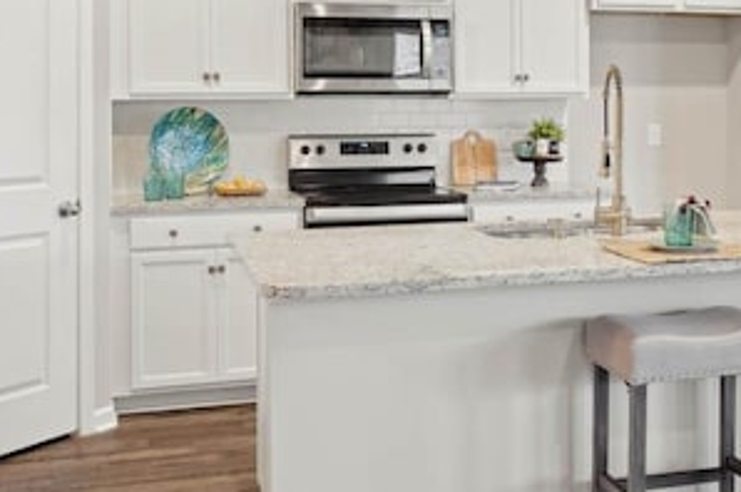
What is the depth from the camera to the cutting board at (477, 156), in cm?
541.0
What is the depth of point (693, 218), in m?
3.014
